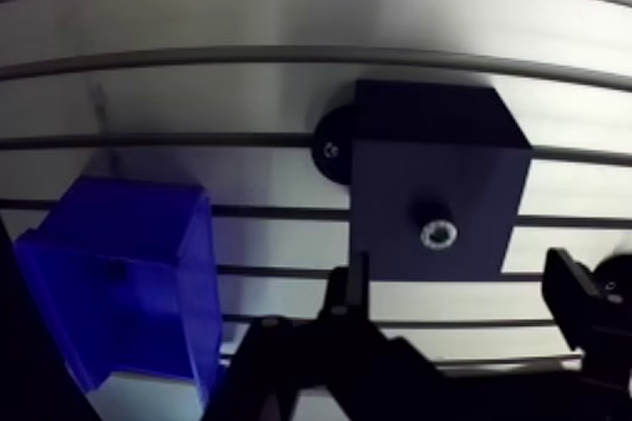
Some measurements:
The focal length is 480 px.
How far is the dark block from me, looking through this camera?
19.6 centimeters
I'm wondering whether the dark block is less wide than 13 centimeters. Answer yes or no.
yes
